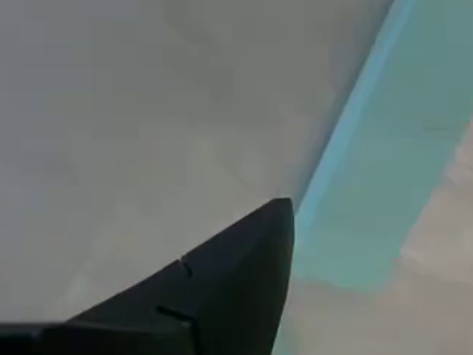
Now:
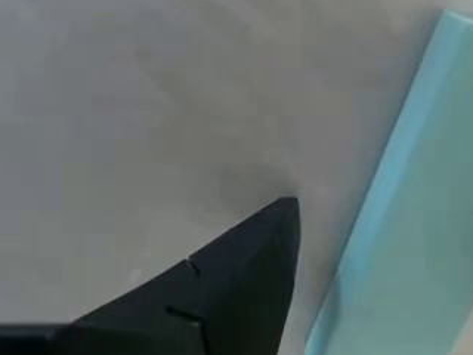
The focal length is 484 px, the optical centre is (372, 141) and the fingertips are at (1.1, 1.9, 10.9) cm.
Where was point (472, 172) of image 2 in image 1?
[425, 98]
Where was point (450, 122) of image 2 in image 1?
[409, 56]
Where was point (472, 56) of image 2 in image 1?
[428, 3]
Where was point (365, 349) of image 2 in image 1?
[336, 236]
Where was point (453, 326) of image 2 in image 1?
[407, 219]
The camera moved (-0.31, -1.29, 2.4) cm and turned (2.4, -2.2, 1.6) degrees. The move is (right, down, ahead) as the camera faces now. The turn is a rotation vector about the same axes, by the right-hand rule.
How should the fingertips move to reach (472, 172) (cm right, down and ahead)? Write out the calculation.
In image 1: (425, 98)
Lens distortion: small
With the camera's turn undone = (425, 98) rotated by (-2.4, 2.2, -1.6) degrees = (443, 116)
Disparity in y = 116 − 172 = -56 px
Pixels from centre = 116 − 141 = -25 px
Depth = (focal length × move down − pixels from centre × move ahead) / disparity = (484 × (-1.29) − (-25) × 2.4) / (-56) = (-624.36 − (-60)) / (-56) = -564.36 / (-56) = 10.1 cm
Right of the camera = (x − centre x) × depth / focal length = (472 − 372) × 10.1 / 484 = 2.1 cm
Down from the camera = (y − centre y) × depth / focal length = (172 − 141) × 10.1 / 484 = 0.6 cm
Offset = (right, down, depth) − fingertips = (2.1, 0.6, 10.1) − (1.1, 1.9, 10.9) = (1.0, -1.3, -0.8) cm
Between the fingers? maybe
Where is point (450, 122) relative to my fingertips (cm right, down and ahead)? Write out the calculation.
In image 1: (409, 56)
Lens distortion: small
With the camera's turn undone = (409, 56) rotated by (-2.4, 2.2, -1.6) degrees = (425, 75)
Disparity in y = 75 − 122 = -47 px
Pixels from centre = 75 − 141 = -66 px
Depth = (focal length × move down − pixels from centre × move ahead) / disparity = (484 × (-1.29) − (-66) × 2.4) / (-47) = (-624.36 − (-158.4)) / (-47) = -465.96 / (-47) = 9.9 cm
Right of the camera = (x − centre x) × depth / focal length = (450 − 372) × 9.9 / 484 = 1.6 cm
Down from the camera = (y − centre y) × depth / focal length = (122 − 141) × 9.9 / 484 = -0.4 cm
Offset = (right, down, depth) − fingertips = (1.6, -0.4, 9.9) − (1.1, 1.9, 10.9) = (0.5, -2.3, -1.0) cm
Between the fingers? no
